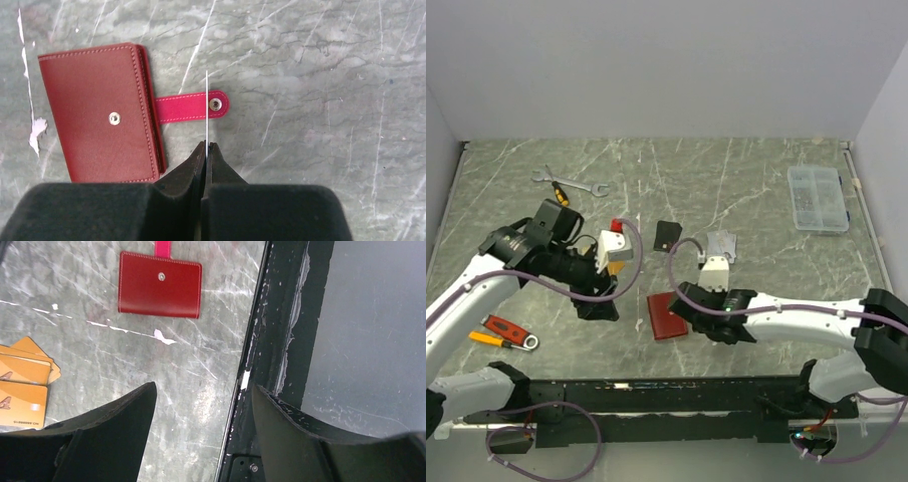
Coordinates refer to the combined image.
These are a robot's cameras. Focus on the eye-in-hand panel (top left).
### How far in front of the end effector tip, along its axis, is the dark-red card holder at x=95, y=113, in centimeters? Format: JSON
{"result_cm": 2.5}

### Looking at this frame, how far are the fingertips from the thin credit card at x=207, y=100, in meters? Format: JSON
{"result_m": 0.039}

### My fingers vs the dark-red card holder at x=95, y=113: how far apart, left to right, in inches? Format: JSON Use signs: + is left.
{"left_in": 3.3}

